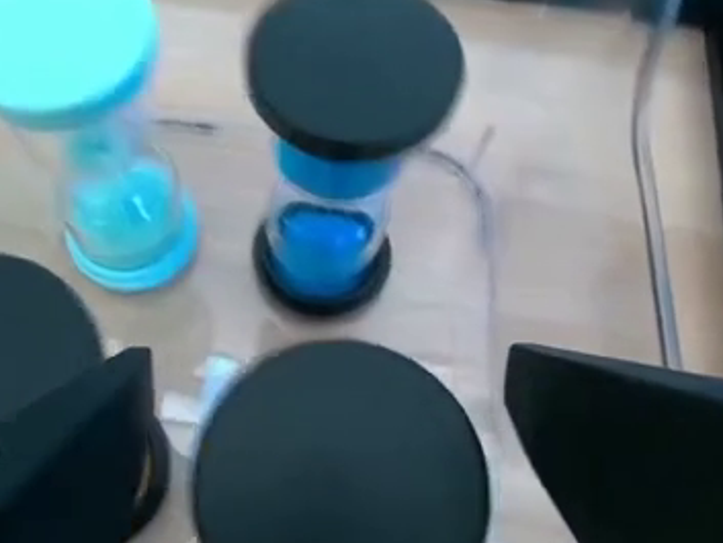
If this photo were rotated a quarter turn counterclockwise, would the teal-capped timer at (62, 39) end up below or above the blue-sand timer at (353, 72)?

below

Looking from the camera, where would a wedge on the black-capped sand timer at (338, 462) stop it from drifting sideways into the teal-capped timer at (62, 39), left or right?

left

